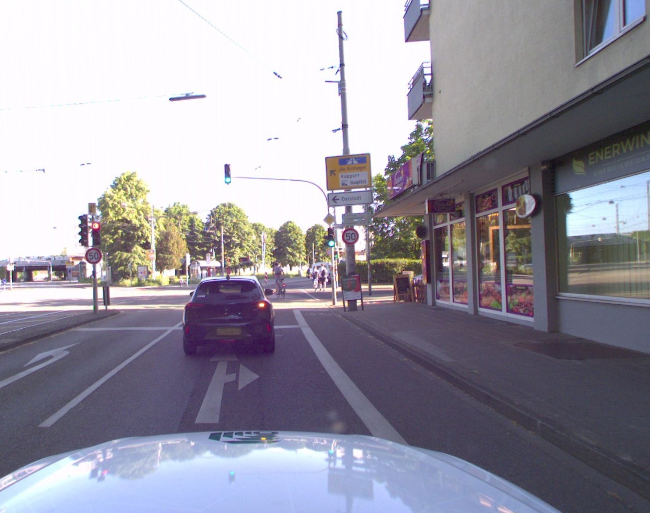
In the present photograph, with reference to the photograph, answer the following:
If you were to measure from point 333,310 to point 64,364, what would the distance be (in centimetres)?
1055

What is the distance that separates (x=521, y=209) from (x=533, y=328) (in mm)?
2296

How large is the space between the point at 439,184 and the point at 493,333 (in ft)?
12.2

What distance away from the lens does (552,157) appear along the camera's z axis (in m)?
8.81

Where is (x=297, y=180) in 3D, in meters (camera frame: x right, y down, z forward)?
(-1.34, -3.20, 18.32)

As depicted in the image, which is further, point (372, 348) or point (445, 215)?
point (445, 215)

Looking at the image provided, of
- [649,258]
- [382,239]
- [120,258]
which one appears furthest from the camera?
[120,258]

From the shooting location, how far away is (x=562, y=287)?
8.95 meters

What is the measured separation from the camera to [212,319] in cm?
724

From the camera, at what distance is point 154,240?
164ft

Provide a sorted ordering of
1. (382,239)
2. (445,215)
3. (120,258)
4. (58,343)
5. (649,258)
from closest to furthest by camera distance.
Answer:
1. (649,258)
2. (58,343)
3. (445,215)
4. (382,239)
5. (120,258)

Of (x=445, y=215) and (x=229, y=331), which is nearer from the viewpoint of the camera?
(x=229, y=331)

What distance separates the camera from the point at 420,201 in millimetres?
13370

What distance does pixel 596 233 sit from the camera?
880 centimetres

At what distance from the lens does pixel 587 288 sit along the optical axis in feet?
29.6

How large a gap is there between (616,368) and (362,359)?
3175 mm

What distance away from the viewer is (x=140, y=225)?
52.0 meters

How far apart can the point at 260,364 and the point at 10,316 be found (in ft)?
42.4

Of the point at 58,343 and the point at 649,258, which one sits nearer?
the point at 649,258

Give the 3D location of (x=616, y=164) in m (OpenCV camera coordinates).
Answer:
(4.18, -1.33, 7.43)

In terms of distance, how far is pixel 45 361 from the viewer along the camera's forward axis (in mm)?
6568

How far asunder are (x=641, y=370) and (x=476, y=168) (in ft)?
15.0

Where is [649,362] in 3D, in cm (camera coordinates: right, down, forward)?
(395, 134, 629)
